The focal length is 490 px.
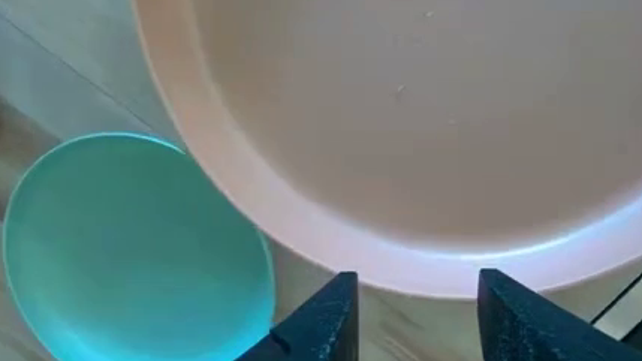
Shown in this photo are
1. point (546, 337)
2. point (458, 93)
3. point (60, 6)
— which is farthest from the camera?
point (60, 6)

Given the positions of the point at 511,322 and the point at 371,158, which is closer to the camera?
the point at 511,322

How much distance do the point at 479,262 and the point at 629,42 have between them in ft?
0.27

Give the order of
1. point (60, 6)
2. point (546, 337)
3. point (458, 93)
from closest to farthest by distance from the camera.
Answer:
point (546, 337), point (458, 93), point (60, 6)

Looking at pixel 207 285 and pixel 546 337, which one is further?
pixel 207 285

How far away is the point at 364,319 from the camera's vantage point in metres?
0.34

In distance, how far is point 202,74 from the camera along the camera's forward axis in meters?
0.17

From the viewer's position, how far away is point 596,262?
0.445 ft

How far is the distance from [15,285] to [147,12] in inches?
11.59

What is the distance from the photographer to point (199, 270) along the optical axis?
0.36 metres

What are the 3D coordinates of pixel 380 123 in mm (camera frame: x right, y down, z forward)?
(21, -19, 165)

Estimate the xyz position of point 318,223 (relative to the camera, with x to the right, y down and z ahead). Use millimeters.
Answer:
(-1, 15, 164)

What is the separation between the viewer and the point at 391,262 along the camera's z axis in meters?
0.15

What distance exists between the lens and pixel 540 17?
147mm

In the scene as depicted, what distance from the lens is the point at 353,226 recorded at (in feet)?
0.54

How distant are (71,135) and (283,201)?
0.860 ft

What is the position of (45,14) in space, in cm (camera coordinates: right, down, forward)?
(-18.2, -11.0, 35.0)

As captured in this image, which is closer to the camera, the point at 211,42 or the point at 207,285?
the point at 211,42

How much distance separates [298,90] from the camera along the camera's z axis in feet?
0.55

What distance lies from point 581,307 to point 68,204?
1.186 feet

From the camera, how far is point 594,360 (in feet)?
0.20

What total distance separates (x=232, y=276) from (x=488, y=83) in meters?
0.25

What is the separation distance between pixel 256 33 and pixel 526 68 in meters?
0.09
